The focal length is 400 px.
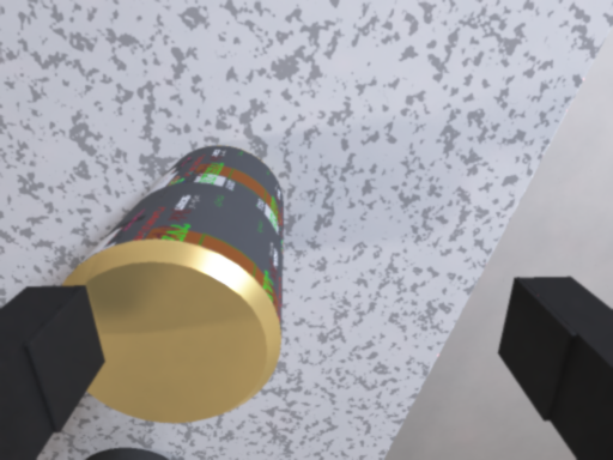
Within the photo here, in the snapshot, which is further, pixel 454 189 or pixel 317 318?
pixel 317 318

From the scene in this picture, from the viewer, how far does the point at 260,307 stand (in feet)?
0.369

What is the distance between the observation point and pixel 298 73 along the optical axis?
0.200 metres

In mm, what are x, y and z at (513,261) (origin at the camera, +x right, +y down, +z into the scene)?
(509, 78, 993)

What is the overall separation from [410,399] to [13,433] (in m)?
0.272

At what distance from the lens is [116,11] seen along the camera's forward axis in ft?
0.609

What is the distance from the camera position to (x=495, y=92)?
20.8cm

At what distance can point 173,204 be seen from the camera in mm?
130

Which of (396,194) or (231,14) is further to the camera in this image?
(396,194)

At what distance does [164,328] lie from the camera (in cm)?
11.2

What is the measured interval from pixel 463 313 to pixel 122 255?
1073 mm

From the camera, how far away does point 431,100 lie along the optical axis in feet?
0.684

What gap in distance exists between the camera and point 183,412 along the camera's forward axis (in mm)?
125

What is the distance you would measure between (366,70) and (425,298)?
145 millimetres

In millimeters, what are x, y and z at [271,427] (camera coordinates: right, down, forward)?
(-26, 147, 301)

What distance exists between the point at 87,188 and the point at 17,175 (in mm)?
36

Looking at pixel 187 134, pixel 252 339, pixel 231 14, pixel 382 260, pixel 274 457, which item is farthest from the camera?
pixel 274 457
